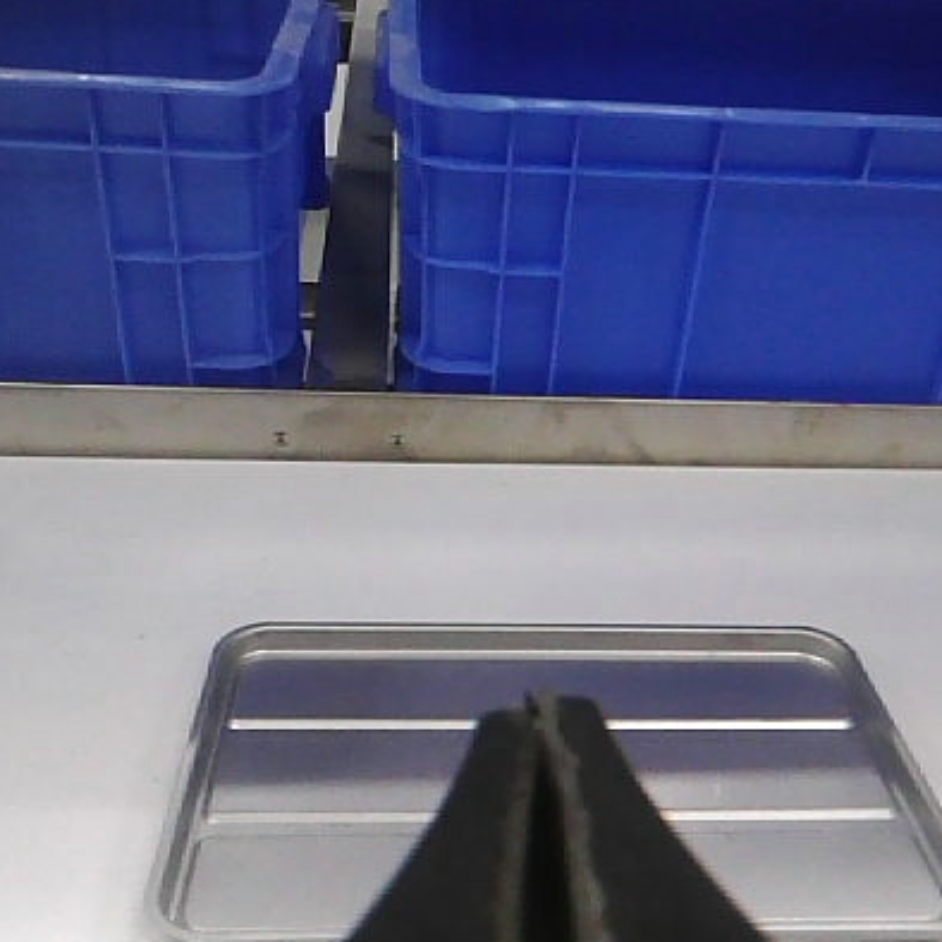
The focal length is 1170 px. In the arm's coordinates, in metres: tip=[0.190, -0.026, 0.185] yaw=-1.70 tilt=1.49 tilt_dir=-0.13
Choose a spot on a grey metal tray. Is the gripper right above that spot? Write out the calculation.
Grey metal tray: at (761, 739)
Where the gripper would land: below the picture
Offset right in the picture ≈ 0.083 m
Offset up in the picture ≈ 0.238 m
Picture right, in the arm's axes = (cos(yaw), sin(yaw)) = (cos(-1.70), sin(-1.70)) = (-0.129, -0.992)
Picture up, in the arm's axes = (-sin(yaw), cos(yaw)) = (0.992, -0.129)
Move = offset right × picture right + offset up × picture up = 0.083 × (-0.129, -0.992) + 0.238 × (0.992, -0.129) = (0.225, -0.113) m
Target = tip + move = (0.190, -0.026) + (0.225, -0.113) = (0.415, -0.139) m
Distance to move = √(0.225² + (-0.113)²) = 0.252 m
Lined up (within 0.02 m)? 0.252 ≥ 0.02, so no
